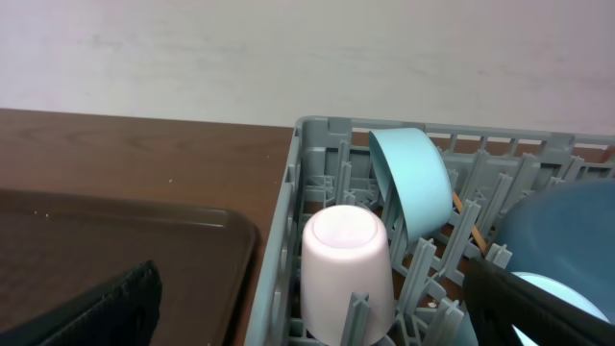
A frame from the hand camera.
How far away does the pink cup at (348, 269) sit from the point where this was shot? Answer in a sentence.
From the look of it, the pink cup at (348, 269) is 7.6 inches from the camera.

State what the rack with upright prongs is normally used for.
Holding dishes while they dry

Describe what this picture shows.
A grey dish rack holding a pale pink cup, a light blue dish and a dark blue item stands on a brown surface beside a dark tray, with dark gripper fingers at the lower edges.

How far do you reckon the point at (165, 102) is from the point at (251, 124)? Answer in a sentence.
The estimated distance from the point at (251, 124) to the point at (165, 102) is 6.8 inches.

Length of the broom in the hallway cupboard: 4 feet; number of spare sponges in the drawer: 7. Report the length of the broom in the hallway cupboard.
4 feet

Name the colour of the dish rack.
Grey

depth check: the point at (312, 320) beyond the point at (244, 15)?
no

